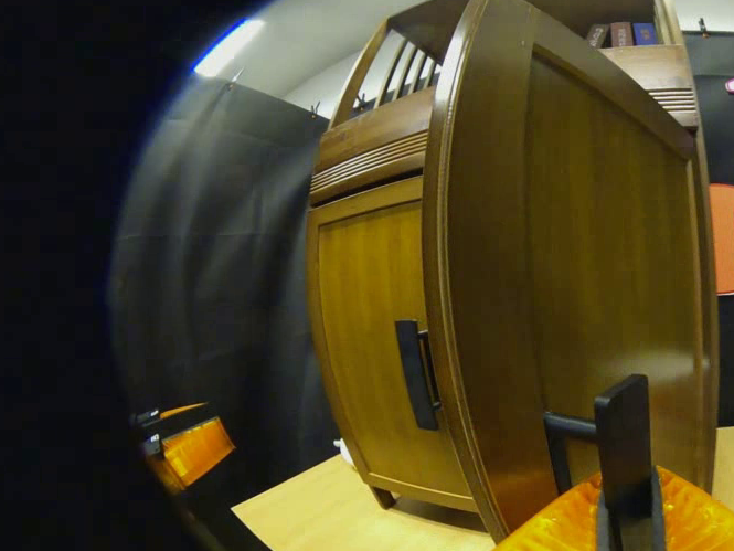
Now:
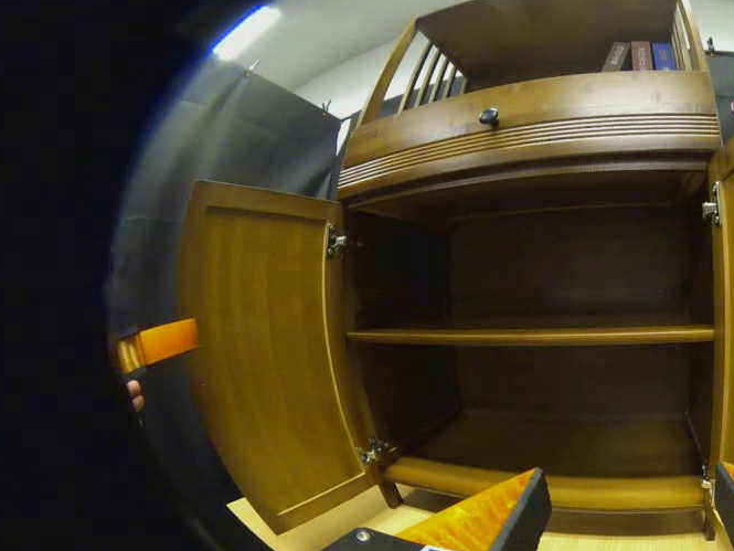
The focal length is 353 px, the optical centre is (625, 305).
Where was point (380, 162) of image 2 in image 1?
[349, 164]
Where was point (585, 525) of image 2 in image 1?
hidden
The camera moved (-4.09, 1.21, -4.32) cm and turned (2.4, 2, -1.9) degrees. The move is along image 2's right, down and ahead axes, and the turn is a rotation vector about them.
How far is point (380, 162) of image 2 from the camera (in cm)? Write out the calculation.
Match in image 1: (349, 164)
Lens distortion: too large to triangulate
Depth ≈ 41.4 cm
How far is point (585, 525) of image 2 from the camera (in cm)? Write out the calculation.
Match in image 1: hidden, so can't triangulate
Depth ≈ 53.9 cm
